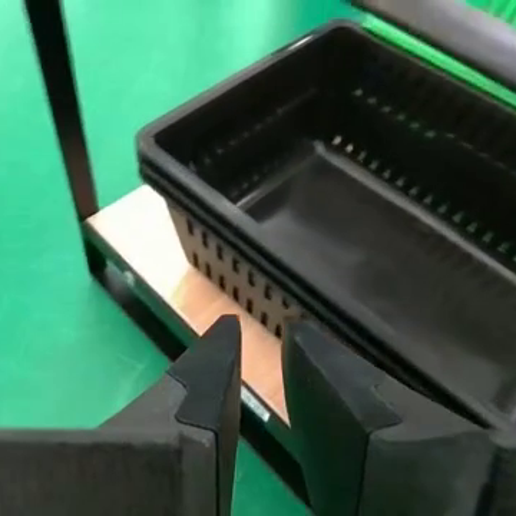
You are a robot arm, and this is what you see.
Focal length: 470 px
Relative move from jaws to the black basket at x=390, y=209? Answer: 5.9 cm to the right, 1.2 cm up and 8.6 cm forward from the fingertips.
